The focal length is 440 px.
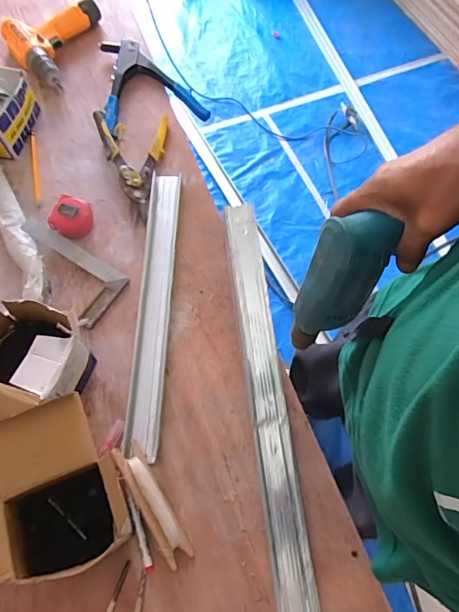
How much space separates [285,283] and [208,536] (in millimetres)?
999

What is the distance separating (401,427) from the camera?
12.00 inches

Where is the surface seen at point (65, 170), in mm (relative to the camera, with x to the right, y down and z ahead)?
(-296, -246, 805)

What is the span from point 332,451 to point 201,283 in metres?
0.675

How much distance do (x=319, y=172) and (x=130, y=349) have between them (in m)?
1.208

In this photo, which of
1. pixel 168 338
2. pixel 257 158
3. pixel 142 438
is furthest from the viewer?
pixel 257 158

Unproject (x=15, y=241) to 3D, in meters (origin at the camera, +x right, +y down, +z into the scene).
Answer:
(-0.340, -0.102, 0.708)

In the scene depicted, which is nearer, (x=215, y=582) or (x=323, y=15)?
(x=215, y=582)

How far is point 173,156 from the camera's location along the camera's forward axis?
31.74 inches

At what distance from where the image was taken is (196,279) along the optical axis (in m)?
0.724

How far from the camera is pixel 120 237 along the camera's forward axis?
2.468 ft

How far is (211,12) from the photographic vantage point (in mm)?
1943

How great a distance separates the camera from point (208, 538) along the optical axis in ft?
1.880

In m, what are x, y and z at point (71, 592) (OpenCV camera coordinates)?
(-0.192, 0.350, 0.543)

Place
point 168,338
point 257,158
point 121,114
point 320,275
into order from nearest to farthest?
1. point 320,275
2. point 168,338
3. point 121,114
4. point 257,158

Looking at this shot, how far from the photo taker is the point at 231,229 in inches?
29.15

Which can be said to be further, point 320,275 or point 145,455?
point 145,455

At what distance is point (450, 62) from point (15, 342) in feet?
6.567

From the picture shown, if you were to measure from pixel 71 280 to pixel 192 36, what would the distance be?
1638 mm

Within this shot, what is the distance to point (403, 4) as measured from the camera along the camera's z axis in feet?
6.334

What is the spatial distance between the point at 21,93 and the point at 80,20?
25.7 centimetres

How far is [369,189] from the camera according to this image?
389 millimetres

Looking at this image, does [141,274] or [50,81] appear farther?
[50,81]
